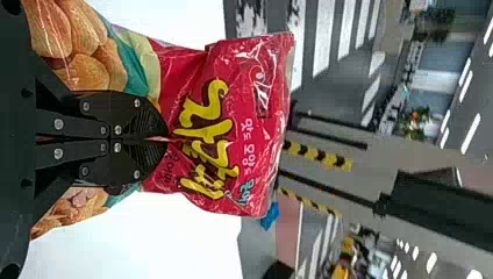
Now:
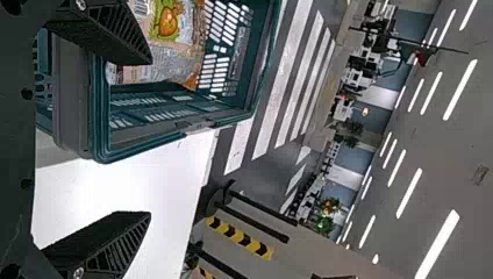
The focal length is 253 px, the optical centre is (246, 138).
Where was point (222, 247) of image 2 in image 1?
[298, 166]
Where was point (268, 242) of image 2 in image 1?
[344, 152]
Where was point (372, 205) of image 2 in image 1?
[474, 104]
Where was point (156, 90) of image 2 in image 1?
out of view
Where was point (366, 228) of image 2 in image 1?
[469, 131]
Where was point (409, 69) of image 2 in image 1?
out of view
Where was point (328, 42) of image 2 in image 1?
out of view
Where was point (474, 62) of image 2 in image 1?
out of view
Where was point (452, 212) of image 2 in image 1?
out of view
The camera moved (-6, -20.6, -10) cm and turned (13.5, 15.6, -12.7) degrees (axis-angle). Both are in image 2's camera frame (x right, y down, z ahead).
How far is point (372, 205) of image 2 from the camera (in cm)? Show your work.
Match in image 1: (474, 104)
Lens distortion: small
With the camera's turn undone = (474, 104) rotated by (-13.5, -15.6, 12.7) degrees = (370, 201)
Shift in y = 201 - 205 = -4 px, too small to triangulate
Estimated depth ≈ 895.7 cm
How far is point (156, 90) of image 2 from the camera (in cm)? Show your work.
Match in image 1: out of view, so can't triangulate
Estimated depth ≈ 45.0 cm
